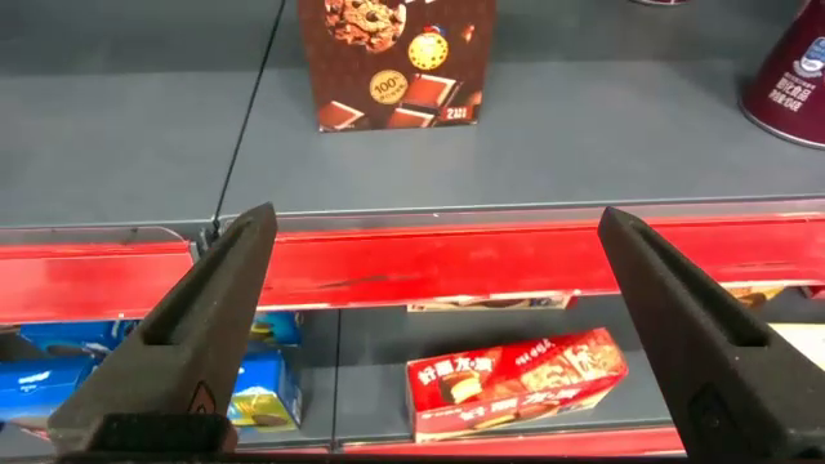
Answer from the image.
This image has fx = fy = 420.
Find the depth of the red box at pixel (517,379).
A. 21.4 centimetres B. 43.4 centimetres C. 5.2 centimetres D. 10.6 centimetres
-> B
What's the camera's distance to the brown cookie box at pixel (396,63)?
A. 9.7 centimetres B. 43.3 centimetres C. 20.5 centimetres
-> C
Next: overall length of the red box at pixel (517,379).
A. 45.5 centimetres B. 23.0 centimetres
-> B
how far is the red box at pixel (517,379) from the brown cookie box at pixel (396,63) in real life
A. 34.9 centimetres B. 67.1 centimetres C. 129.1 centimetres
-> A
